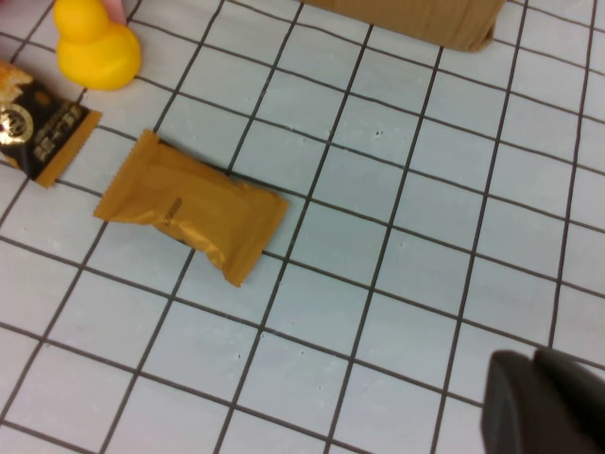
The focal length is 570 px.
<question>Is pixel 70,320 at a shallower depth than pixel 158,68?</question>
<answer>Yes</answer>
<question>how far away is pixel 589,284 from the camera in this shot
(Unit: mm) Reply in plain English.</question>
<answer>Pixel 589,284 sits about 320 millimetres away.</answer>
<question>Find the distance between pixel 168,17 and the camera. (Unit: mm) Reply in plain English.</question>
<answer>It's roughly 367 millimetres from the lens.</answer>
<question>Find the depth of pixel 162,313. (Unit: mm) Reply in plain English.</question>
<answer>It's roughly 289 millimetres from the lens.</answer>
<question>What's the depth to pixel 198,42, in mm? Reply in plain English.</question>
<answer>Maybe 362 millimetres.</answer>
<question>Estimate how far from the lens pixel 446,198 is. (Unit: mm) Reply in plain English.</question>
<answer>334 millimetres.</answer>
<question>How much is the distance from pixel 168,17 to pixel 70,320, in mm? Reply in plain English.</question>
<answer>The distance is about 201 millimetres.</answer>
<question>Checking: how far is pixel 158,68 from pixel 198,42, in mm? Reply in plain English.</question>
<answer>My estimate is 32 millimetres.</answer>
